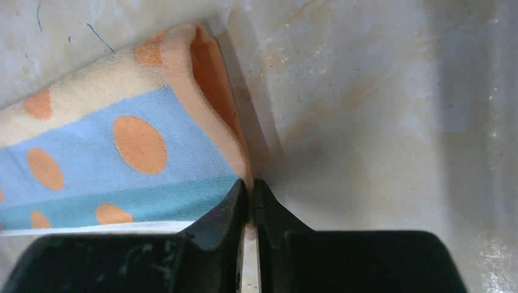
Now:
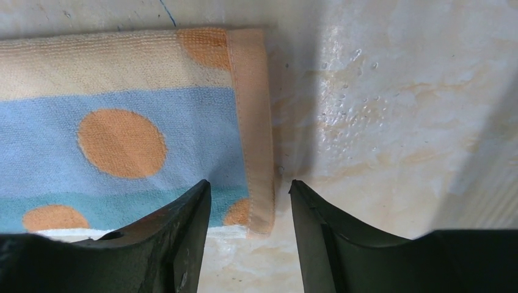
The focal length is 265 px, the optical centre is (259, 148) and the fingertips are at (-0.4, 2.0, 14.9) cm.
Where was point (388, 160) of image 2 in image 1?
[324, 107]
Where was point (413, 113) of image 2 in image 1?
[318, 39]
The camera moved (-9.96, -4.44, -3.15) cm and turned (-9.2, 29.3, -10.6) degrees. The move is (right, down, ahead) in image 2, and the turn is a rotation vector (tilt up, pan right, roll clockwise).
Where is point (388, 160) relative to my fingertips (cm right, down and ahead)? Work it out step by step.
Match in image 1: (324, 107)
Lens distortion: small
With the camera's turn undone = (324, 107) rotated by (9.2, -29.3, 10.6) degrees = (197, 62)
Shift in x = 197 - 388 = -191 px
Pixels from centre = 197 - 259 = -62 px
Depth = (focal length × move right - pixels from centre × move ahead) / shift = (265 × (-9.96) - (-62) × (-3.15)) / (-191) = (-2639.4 - 195.3) / (-191) = -2834.7 / (-191) = 14.8 cm
Right of the camera = (x - centre x) × depth / focal length = (388 - 259) × 14.8 / 265 = 7.2 cm
Down from the camera = (y - centre y) × depth / focal length = (160 - 148) × 14.8 / 265 = 0.7 cm
From the fingertips = (right, down, depth) - fingertips = (7.2, 0.7, 14.8) - (-0.4, 2.0, 14.9) = (7.6, -1.3, -0.1) cm
Would the fingertips close on that exact spot? no
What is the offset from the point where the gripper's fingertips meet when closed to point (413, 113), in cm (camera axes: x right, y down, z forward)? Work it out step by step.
Match in image 1: (318, 39)
Lens distortion: small
With the camera's turn undone = (318, 39) rotated by (9.2, -29.3, 10.6) degrees = (204, -14)
Shift in x = 204 - 413 = -209 px
Pixels from centre = 204 - 259 = -55 px
Depth = (focal length × move right - pixels from centre × move ahead) / shift = (265 × (-9.96) - (-55) × (-3.15)) / (-209) = (-2639.4 - 173.25) / (-209) = -2812.65 / (-209) = 13.5 cm
Right of the camera = (x - centre x) × depth / focal length = (413 - 259) × 13.5 / 265 = 7.8 cm
Down from the camera = (y - centre y) × depth / focal length = (113 - 148) × 13.5 / 265 = -1.8 cm
From the fingertips = (right, down, depth) - fingertips = (7.8, -1.8, 13.5) - (-0.4, 2.0, 14.9) = (8.2, -3.8, -1.4) cm
Would the fingertips close on that exact spot? no
